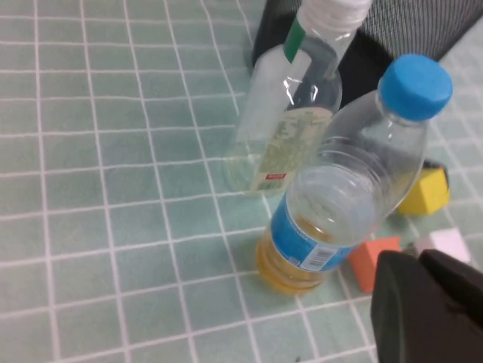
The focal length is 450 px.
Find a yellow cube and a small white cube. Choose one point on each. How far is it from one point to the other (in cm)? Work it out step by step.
Yellow cube: pixel (426, 193), depth: about 42.9 cm
Small white cube: pixel (449, 243), depth: about 41.9 cm
Offset across the image: about 4.9 cm
Depth offset = 42.9 - 41.9 = 1.0 cm
Distance = sqrt(offset across the image^2 + depth offset^2) = sqrt(4.9^2 + 1.0^2) = 5.0 cm
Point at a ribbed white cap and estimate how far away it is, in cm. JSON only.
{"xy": [334, 13], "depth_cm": 26.0}
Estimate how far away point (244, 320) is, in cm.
36.4
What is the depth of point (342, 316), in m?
0.38
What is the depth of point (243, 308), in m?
0.37
